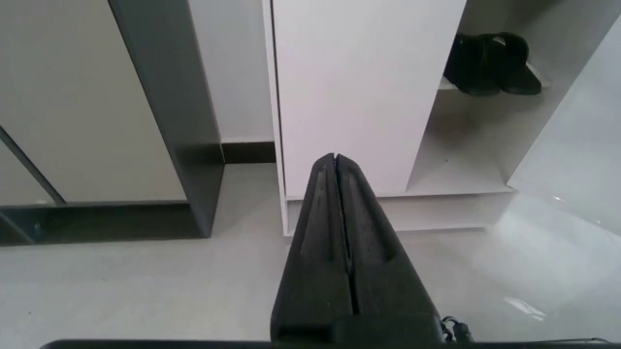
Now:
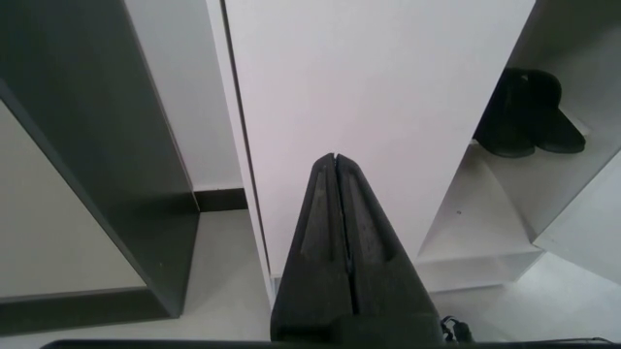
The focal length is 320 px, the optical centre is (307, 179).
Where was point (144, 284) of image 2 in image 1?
[185, 198]
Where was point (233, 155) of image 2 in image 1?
[257, 111]
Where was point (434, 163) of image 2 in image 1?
[415, 92]
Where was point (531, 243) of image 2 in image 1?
[505, 184]
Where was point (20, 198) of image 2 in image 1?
[112, 103]
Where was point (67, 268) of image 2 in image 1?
[130, 175]
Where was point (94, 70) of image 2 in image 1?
[164, 18]
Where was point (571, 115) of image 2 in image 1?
[535, 70]
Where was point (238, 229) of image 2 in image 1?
[258, 177]
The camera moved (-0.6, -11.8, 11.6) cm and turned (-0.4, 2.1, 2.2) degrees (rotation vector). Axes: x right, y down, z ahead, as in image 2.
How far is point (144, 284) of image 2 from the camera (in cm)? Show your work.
In image 1: (185, 198)
Lens distortion: small
With the camera's turn undone = (185, 198) rotated by (0.4, -2.1, -2.2) degrees = (172, 201)
Shift in y = 201 - 284 = -83 px
Pixels from centre = 201 - 179 = 22 px
Depth = (focal length × move down - pixels from centre × move ahead) / shift = (320 × (-11.8) - 22 × 11.6) / (-83) = (-3776 - 255.2) / (-83) = -4031.2 / (-83) = 48.6 cm
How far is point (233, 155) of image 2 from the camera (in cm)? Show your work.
In image 1: (257, 111)
Lens distortion: small
With the camera's turn undone = (257, 111) rotated by (0.4, -2.1, -2.2) degrees = (242, 110)
Shift in y = 110 - 155 = -45 px
Pixels from centre = 110 - 179 = -69 px
Depth = (focal length × move down - pixels from centre × move ahead) / shift = (320 × (-11.8) - (-69) × 11.6) / (-45) = (-3776 - (-800.4)) / (-45) = -2975.6 / (-45) = 66.1 cm
